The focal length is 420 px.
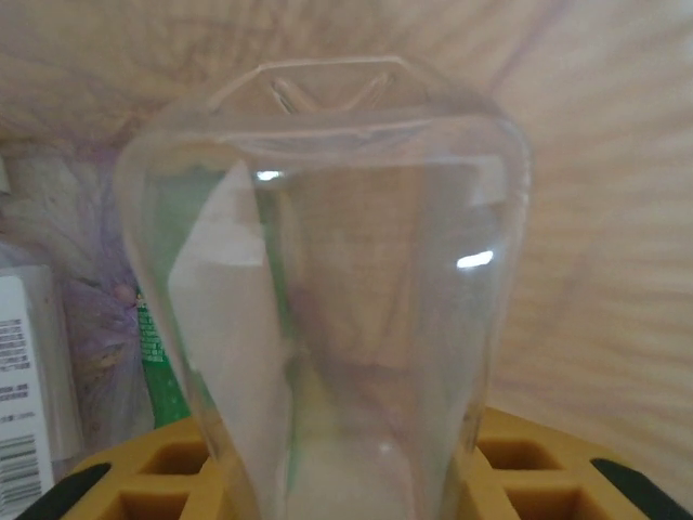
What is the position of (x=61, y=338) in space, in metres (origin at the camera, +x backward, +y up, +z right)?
(-0.187, -0.036, -0.126)

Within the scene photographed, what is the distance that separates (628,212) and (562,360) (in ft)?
0.43

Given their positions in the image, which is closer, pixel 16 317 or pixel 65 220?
pixel 16 317

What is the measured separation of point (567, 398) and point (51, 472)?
1.021 ft

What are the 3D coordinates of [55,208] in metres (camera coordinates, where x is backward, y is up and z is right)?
(-0.195, 0.023, -0.133)

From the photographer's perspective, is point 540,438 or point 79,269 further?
point 79,269

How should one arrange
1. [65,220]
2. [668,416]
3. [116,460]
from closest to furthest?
[116,460] → [65,220] → [668,416]

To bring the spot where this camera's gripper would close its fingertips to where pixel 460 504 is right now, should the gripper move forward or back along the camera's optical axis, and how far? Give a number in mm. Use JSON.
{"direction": "back", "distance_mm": 40}

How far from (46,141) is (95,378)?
0.372 ft

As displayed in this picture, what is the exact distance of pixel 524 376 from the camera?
0.954ft

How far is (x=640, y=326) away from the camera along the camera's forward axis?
32.0cm

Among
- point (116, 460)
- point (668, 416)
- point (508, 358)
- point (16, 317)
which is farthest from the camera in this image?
point (668, 416)

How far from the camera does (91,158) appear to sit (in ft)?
0.65

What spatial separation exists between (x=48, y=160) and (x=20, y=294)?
0.07 metres

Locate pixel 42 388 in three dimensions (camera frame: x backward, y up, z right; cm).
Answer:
(-16.7, -5.2, -12.0)

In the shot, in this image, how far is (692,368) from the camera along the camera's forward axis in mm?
337

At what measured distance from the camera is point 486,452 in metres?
0.07

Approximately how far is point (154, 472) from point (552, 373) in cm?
29.9

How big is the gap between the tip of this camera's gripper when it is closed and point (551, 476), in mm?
46

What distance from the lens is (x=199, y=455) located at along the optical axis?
0.07 meters

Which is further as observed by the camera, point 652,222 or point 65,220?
point 652,222

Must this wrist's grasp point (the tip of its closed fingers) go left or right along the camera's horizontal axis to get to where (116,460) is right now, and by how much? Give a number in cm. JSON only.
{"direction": "left", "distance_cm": 3.6}

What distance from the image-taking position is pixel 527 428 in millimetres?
71

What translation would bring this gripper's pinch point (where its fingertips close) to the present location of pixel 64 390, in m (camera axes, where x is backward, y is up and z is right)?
(-0.092, -0.025, -0.124)

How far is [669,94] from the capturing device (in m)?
0.34

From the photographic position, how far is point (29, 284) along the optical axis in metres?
0.17

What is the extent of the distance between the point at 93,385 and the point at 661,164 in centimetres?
42.8
